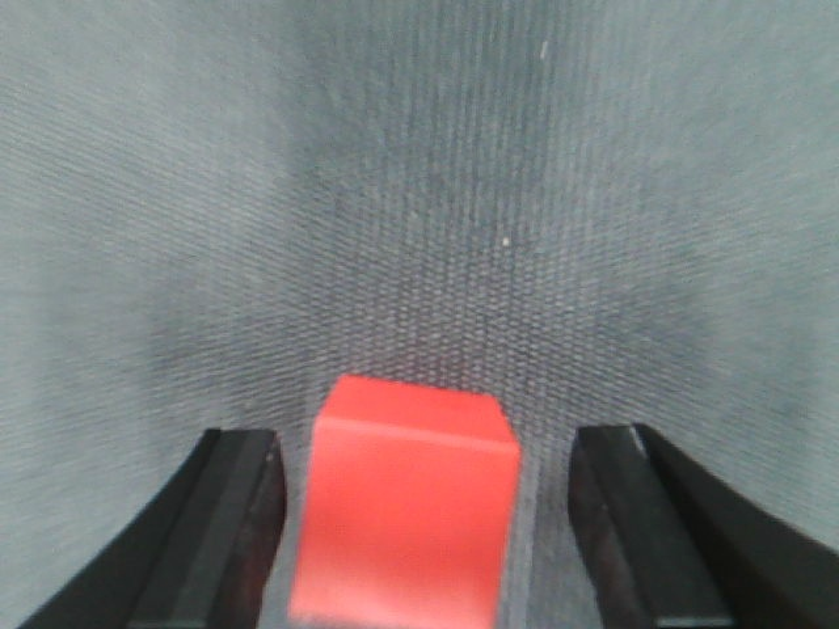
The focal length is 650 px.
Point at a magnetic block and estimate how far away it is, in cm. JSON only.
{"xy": [414, 464], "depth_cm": 9.9}
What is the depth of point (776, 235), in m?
0.13
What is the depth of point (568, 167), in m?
0.13
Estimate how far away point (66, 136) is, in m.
0.13
